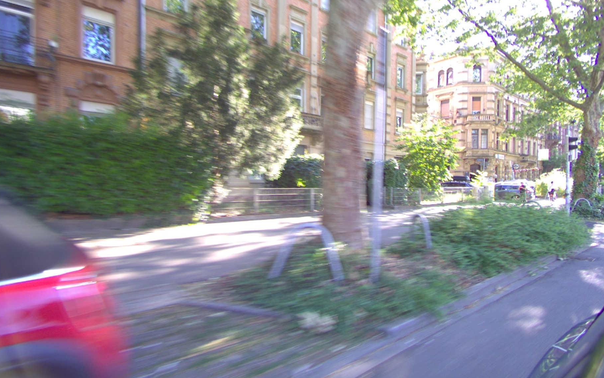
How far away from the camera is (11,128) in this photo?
6.90 m

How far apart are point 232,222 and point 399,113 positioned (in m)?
20.6

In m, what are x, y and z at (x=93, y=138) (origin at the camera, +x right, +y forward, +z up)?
(-4.85, 7.54, 1.13)

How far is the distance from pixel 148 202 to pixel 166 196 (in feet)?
1.58

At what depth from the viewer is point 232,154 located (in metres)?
11.8

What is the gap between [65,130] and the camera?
7.07 m

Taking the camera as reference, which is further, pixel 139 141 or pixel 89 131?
pixel 139 141

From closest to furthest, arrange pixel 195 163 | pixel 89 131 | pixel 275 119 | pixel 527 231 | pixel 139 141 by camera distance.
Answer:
pixel 527 231, pixel 89 131, pixel 139 141, pixel 195 163, pixel 275 119

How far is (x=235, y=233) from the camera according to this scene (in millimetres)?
8116

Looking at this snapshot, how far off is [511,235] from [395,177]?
10603mm

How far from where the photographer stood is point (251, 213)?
1083 centimetres

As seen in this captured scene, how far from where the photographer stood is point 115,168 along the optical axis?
8.06 meters

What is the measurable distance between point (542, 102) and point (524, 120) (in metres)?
1.61

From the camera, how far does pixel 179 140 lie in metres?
9.78

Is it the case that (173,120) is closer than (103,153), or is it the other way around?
(103,153)

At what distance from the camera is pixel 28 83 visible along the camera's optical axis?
11.7m

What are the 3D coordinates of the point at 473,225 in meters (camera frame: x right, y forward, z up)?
(3.13, 6.04, -0.64)

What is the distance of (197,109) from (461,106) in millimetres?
36414

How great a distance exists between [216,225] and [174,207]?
1251 millimetres

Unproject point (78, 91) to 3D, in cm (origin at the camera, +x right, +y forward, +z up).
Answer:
(-877, 1272, 366)

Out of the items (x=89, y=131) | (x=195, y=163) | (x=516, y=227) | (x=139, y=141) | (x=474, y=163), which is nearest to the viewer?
(x=516, y=227)

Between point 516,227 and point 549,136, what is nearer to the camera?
point 516,227

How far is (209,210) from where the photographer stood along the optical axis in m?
11.2
